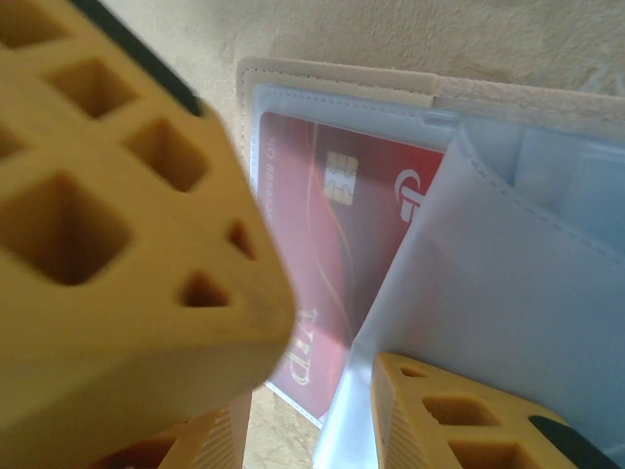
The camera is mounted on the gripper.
In the real scene, the spot at pixel (286, 63) and the card holder seen at (508, 283) are separated by 0.078 meters, point to point.
The distance between the lens and the card holder seen at (508, 283) is 0.066 meters.
The depth of the spot at pixel (378, 148) exceeds that of the spot at pixel (597, 412) by 0.023 meters.
